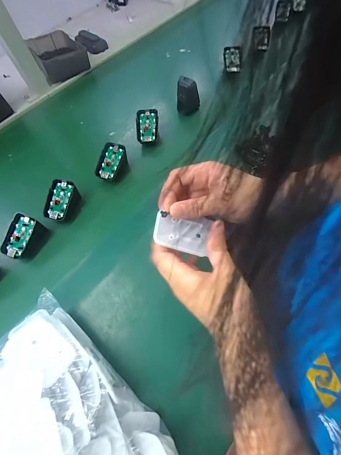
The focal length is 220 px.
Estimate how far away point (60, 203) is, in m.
0.359
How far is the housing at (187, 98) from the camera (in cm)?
45.8
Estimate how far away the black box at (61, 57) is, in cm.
56.6
